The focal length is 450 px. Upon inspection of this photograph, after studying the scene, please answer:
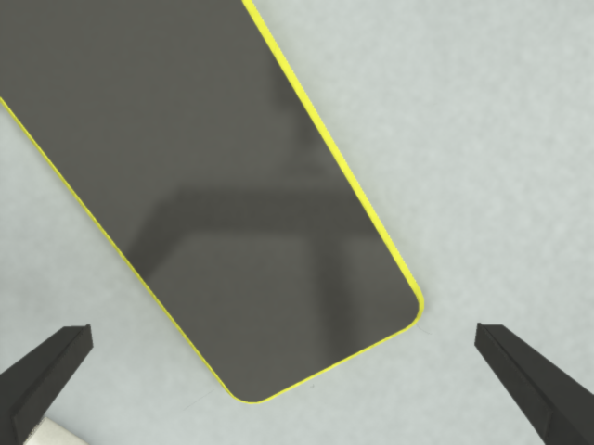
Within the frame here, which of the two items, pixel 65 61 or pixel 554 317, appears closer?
pixel 65 61

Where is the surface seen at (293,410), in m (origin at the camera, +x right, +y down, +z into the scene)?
(-0.001, 0.066, 0.159)

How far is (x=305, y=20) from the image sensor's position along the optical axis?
12.1 centimetres

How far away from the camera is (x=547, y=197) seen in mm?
135

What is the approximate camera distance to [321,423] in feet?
0.53

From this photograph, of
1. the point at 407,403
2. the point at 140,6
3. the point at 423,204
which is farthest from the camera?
the point at 407,403

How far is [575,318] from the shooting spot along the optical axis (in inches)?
5.77

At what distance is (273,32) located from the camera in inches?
4.80

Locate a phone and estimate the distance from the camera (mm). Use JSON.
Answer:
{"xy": [209, 181], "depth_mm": 126}

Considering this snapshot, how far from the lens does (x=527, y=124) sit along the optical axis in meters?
0.13

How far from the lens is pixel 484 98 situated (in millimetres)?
126

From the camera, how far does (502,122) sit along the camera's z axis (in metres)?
0.13

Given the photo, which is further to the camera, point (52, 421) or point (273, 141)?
point (52, 421)

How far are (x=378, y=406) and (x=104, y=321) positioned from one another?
98 mm

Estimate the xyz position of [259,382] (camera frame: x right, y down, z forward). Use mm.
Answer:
(-12, 52, 146)

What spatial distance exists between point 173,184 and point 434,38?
82 mm

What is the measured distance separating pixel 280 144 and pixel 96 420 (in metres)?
0.12
